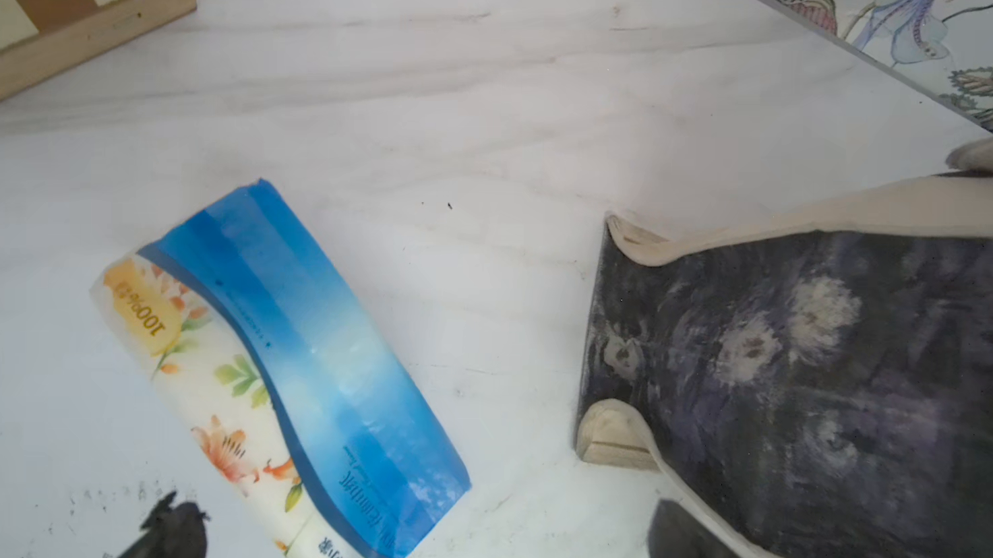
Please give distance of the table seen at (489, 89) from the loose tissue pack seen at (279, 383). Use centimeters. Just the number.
23.0
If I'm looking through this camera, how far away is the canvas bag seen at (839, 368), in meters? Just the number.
0.186
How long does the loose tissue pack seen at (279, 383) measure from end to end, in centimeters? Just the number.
13.1
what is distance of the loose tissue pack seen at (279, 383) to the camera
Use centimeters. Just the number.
15.3
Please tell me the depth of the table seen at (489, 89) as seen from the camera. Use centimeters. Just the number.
30.3
